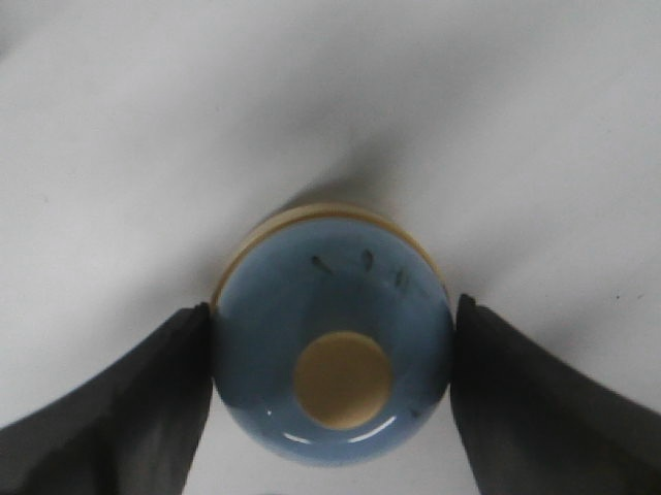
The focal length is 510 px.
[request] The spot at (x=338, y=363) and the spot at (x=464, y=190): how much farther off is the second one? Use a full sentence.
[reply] How much farther the spot at (x=464, y=190) is than the spot at (x=338, y=363) from the camera: 60 millimeters.
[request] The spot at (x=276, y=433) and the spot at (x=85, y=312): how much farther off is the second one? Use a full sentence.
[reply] How much farther the spot at (x=85, y=312) is than the spot at (x=276, y=433) from the camera: 49 millimeters.
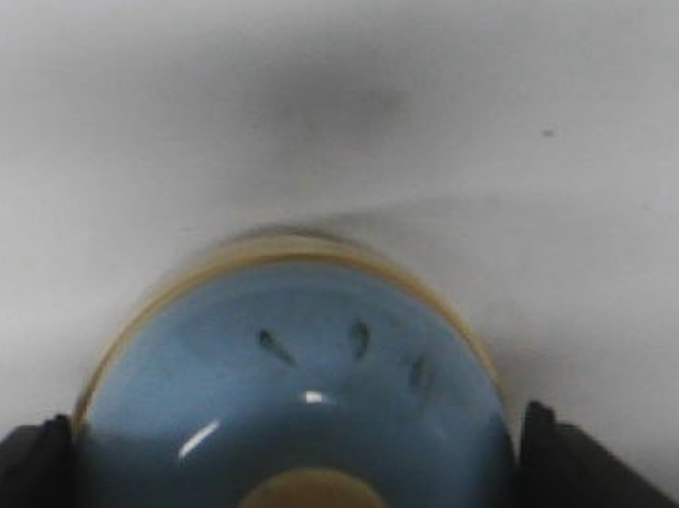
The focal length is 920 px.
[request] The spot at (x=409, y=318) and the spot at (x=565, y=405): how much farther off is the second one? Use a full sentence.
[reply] How much farther the spot at (x=565, y=405) is than the spot at (x=409, y=318) from the camera: 51 millimeters.
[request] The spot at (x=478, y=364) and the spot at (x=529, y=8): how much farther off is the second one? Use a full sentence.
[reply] How much farther the spot at (x=529, y=8) is than the spot at (x=478, y=364) from the camera: 42 millimeters.
